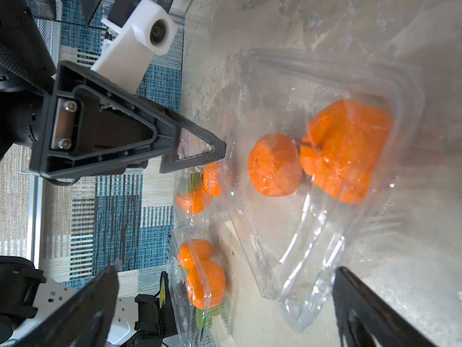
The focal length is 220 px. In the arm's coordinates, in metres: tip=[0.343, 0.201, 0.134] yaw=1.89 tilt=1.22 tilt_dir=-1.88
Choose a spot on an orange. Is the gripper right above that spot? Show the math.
Orange: pixel (213, 269)
Spot straight below the gripper: (391, 246)
Error right in the image ≈ -0.247 m
Error up in the image ≈ -0.088 m
Image right, in the arm's axes = (cos(yaw), sin(yaw)) = (cos(1.89), sin(1.89)) = (-0.314, 0.949)
Image up, in the arm's axes = (-sin(yaw), cos(yaw)) = (-0.949, -0.314)
Move = error right × image right + error up × image up = -0.247 × (-0.314, 0.949) + (-0.088) × (-0.949, -0.314) = (0.161, -0.207) m
Goal = tip + move = (0.343, 0.201) + (0.161, -0.207) = (0.504, -0.006) m
Length of the move = √(0.161² + (-0.207)²) = 0.262 m
Lined up (within 0.02 m)? 0.262 ≥ 0.02, so no
